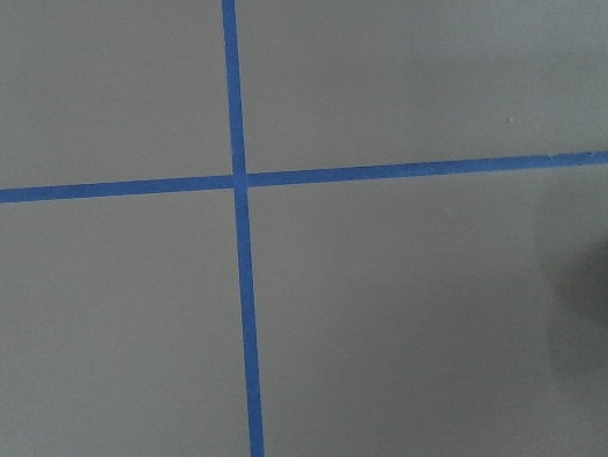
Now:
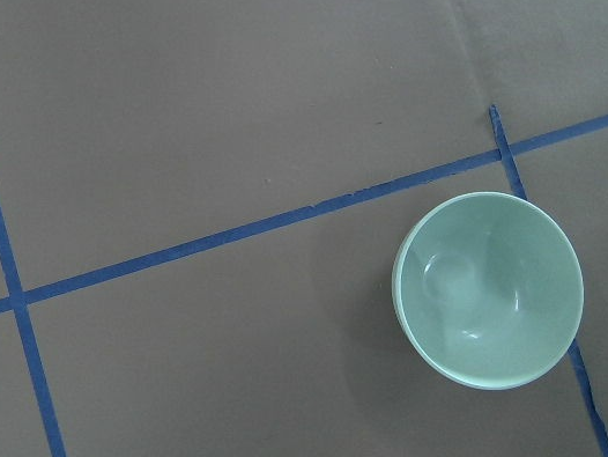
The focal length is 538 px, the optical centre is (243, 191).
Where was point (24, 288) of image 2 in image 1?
[248, 171]
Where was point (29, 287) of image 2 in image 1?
[253, 171]
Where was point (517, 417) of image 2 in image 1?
out of view
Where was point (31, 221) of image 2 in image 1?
[268, 106]
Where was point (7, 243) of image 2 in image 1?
[240, 122]
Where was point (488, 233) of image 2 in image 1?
out of view
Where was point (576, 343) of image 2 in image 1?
out of view
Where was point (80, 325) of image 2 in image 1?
[294, 219]
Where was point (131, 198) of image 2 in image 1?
[369, 106]
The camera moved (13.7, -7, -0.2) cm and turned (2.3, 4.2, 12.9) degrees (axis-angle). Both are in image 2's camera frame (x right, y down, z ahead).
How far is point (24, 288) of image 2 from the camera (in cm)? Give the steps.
Match in image 1: (248, 171)
Lens distortion: small
Without the rotation = (248, 171) rotated by (-2.3, -4.2, -12.9) degrees = (207, 196)
Disparity in x = 207 - 24 = 183 px
Pixels from centre = 207 - 243 = -36 px
Depth = (focal length × move right - pixels from centre × move ahead) / disparity = (538 × 13.7 - (-36) × (-0.2)) / 183 = (7370.6 - 7.2) / 183 = 7363.4 / 183 = 40.2 cm
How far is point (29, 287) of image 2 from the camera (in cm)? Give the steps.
Match in image 1: (253, 171)
Lens distortion: small
Without the rotation = (253, 171) rotated by (-2.3, -4.2, -12.9) degrees = (212, 195)
Disparity in x = 212 - 29 = 183 px
Pixels from centre = 212 - 243 = -31 px
Depth = (focal length × move right - pixels from centre × move ahead) / disparity = (538 × 13.7 - (-31) × (-0.2)) / 183 = (7370.6 - 6.2) / 183 = 7364.4 / 183 = 40.2 cm
